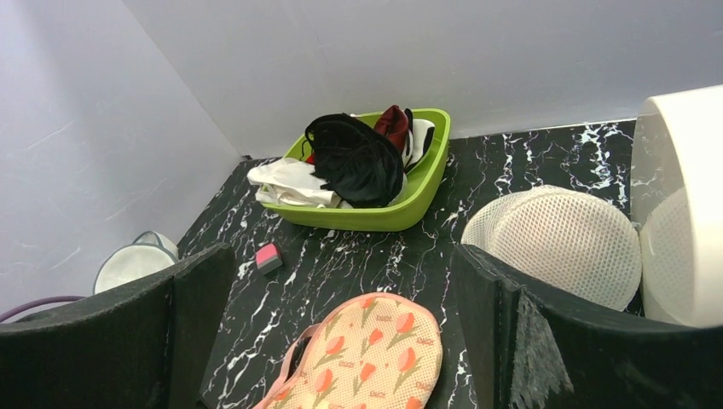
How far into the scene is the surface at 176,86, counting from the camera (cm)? approximately 91.4 cm
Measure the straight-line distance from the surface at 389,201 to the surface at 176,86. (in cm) approximately 67.5 cm
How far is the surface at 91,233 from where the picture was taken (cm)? approximately 75.4 cm
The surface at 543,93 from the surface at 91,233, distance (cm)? approximately 92.3 cm
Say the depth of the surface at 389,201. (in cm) approximately 57.3 cm
